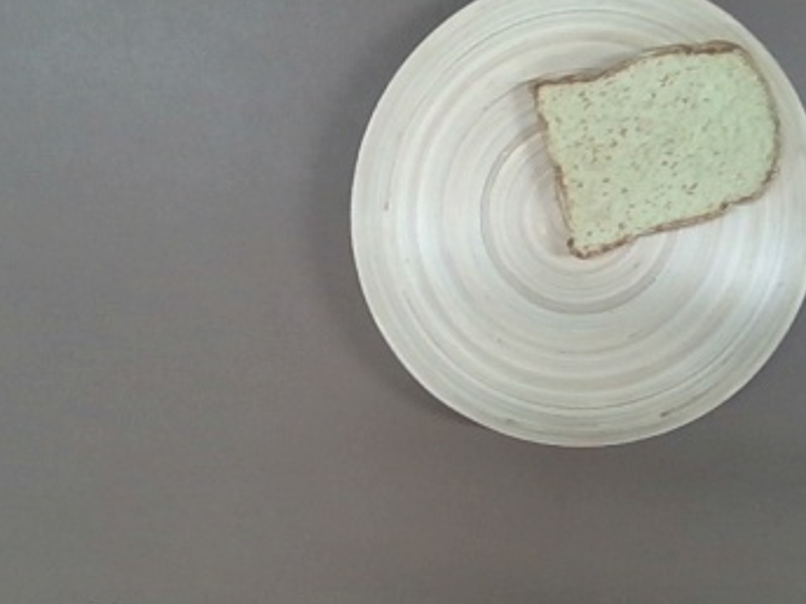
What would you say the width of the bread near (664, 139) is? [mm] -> 141 millimeters.
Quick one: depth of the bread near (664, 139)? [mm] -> 572 millimeters.
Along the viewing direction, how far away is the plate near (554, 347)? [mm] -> 613 millimeters.
